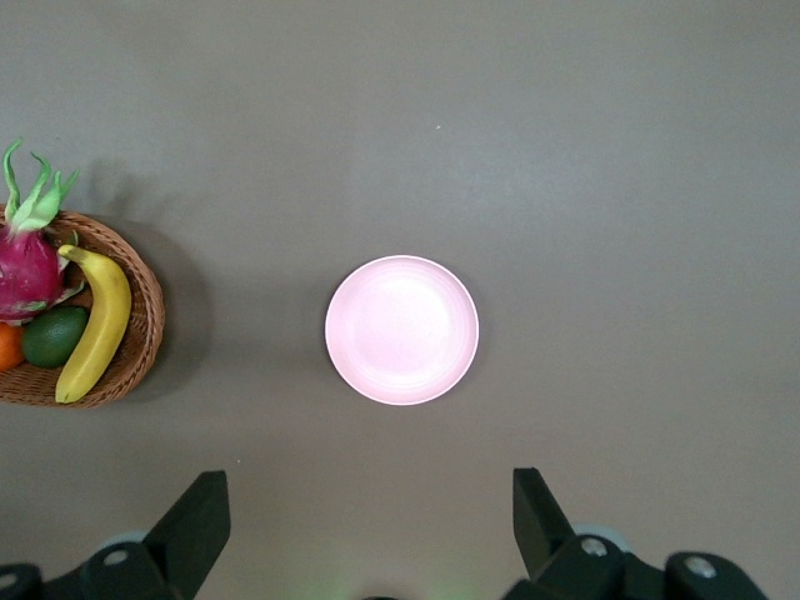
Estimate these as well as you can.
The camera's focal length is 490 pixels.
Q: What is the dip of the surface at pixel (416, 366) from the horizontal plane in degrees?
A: 2
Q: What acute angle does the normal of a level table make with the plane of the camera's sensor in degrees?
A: 81
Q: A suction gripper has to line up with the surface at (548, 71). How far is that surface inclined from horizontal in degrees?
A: 0
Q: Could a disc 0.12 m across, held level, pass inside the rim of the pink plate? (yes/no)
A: Yes.
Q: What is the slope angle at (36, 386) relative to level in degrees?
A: 41
